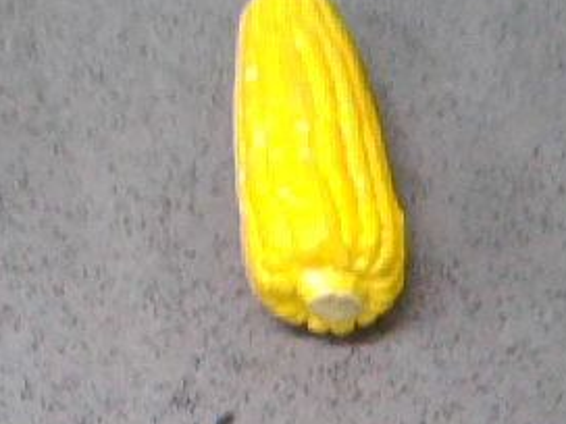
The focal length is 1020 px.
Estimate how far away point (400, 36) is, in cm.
43.1
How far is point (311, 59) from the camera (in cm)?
35.7
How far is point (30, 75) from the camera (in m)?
0.429
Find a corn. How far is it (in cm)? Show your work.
Position in the image: (323, 217)
Edge pixels: (237, 154), (384, 142)
Span in pixels = sqrt((384 - 237)^2 + (154 - 142)^2) = 147 px
Actual span: about 4.8 cm
Depth = focal length * actual span / span in pixels = 1020 * 4.8 / 147 = 33.3 cm
